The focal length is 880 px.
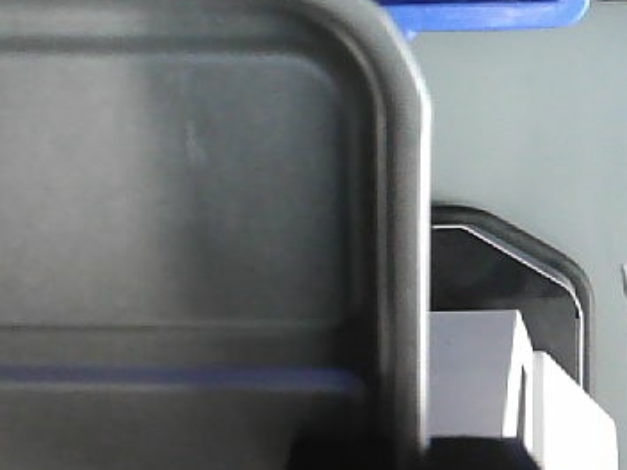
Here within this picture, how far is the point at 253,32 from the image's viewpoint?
0.11 meters

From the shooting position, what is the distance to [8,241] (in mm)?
126

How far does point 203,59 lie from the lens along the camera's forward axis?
0.380 ft

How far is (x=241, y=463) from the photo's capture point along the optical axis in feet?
0.43

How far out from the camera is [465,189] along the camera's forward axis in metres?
1.10

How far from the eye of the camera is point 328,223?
11.9 centimetres

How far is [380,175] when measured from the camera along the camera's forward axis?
0.380ft

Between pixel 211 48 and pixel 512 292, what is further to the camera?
pixel 512 292

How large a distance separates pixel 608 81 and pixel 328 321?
902mm

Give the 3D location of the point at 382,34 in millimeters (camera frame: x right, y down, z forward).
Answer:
(8, -24, 108)

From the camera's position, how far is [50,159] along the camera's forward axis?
0.398 ft

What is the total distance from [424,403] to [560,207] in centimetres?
90.1

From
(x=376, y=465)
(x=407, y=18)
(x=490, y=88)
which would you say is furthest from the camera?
(x=490, y=88)

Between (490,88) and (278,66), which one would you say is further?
(490,88)

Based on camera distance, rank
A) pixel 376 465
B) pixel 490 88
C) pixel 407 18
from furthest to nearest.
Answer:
pixel 490 88
pixel 407 18
pixel 376 465

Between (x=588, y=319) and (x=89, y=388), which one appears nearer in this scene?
(x=89, y=388)

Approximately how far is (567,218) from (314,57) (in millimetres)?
916

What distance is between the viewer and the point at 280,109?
0.12m

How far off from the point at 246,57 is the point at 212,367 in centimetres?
4.3

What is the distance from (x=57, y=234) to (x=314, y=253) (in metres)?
0.04

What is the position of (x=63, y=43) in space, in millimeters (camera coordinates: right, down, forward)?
(-32, -25, 118)

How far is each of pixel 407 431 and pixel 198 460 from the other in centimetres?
3.3

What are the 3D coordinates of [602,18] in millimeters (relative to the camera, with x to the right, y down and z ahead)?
(322, -241, 966)
